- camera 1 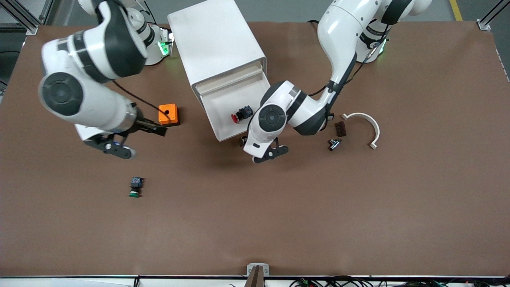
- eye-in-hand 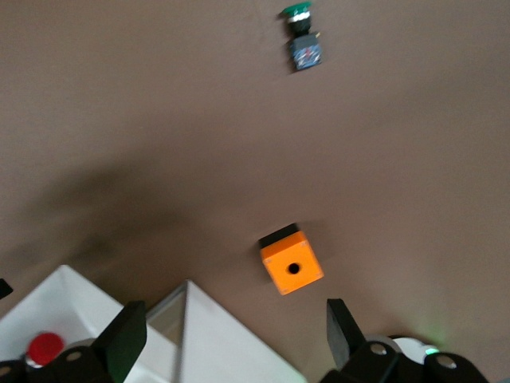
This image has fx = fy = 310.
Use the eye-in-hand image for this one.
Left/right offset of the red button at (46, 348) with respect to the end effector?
left 0.23 m
